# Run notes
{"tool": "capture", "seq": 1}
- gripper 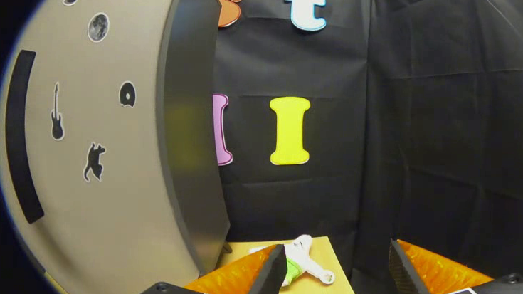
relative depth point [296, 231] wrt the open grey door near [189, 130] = 527 millimetres
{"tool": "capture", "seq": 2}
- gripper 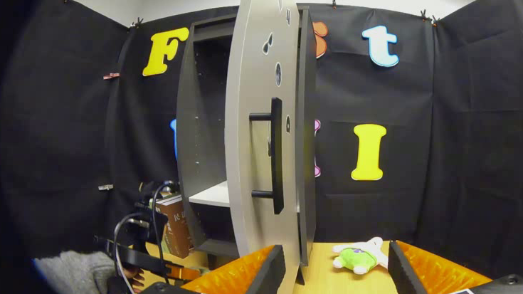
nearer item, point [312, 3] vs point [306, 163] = point [306, 163]
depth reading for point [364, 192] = 1061 millimetres
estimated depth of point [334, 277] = 663 millimetres
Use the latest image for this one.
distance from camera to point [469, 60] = 642 millimetres
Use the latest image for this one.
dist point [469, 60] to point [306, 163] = 933 millimetres
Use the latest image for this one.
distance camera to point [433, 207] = 912 millimetres
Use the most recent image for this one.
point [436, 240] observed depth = 849 millimetres
